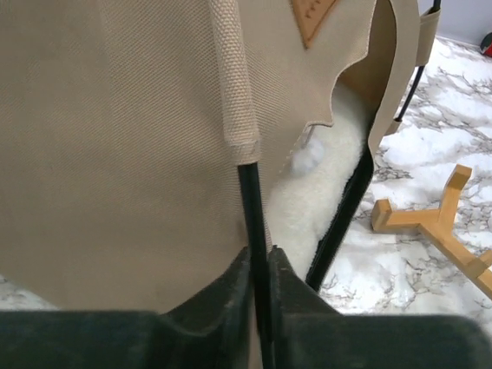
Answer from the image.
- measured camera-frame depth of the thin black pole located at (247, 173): 10.0 cm
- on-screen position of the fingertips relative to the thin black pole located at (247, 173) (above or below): below
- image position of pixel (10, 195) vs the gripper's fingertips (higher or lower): higher
